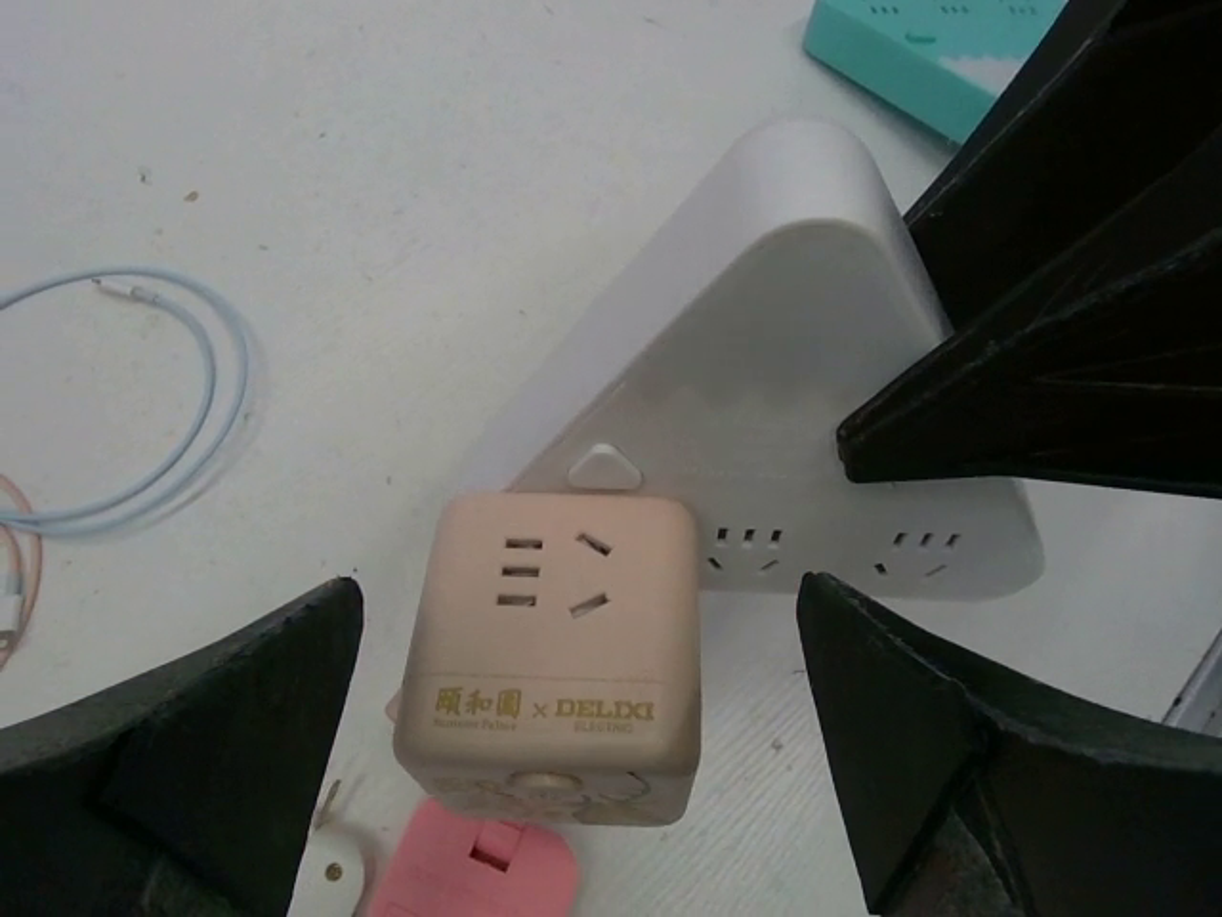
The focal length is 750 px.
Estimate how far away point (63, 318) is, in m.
0.33
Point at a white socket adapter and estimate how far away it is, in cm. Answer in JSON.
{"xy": [701, 386], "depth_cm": 13.5}
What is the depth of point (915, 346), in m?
0.13
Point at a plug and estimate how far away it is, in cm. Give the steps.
Pixel: (548, 707)
Edge pixels: (408, 651), (698, 663)
Span in the image = √((698 - 408)² + (663 - 651)²) = 290 px
Real span ≈ 5.4 cm
Depth = focal length × real span / span in the image = 750 × 5.4 / 290 = 14.0 cm
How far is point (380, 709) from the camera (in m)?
0.29
